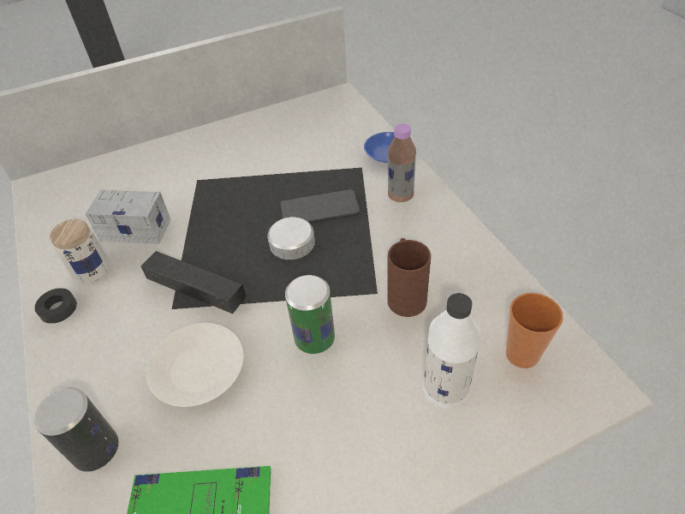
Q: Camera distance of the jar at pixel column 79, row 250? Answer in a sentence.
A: The jar at pixel column 79, row 250 is at a depth of 94.6cm.
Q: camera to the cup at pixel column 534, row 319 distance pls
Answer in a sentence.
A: Looking through the camera, the cup at pixel column 534, row 319 is about 83.1cm away.
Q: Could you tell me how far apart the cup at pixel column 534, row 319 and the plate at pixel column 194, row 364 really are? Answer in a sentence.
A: The plate at pixel column 194, row 364 lies at a distance from the cup at pixel column 534, row 319 of about 52.8cm.
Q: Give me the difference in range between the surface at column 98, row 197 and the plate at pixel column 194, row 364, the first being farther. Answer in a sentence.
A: Seen from the camera, the surface at column 98, row 197 lies further off than the plate at pixel column 194, row 364 by about 18.5cm.
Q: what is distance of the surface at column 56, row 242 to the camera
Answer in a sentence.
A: The z-distance from the camera to the surface at column 56, row 242 is 93.2cm.
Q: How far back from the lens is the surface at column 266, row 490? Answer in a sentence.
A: The distance between the lens and the surface at column 266, row 490 is 72.8cm.
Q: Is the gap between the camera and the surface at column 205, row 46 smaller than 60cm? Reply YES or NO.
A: NO
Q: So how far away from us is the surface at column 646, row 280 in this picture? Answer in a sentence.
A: The distance between the lens and the surface at column 646, row 280 is 173.4cm.
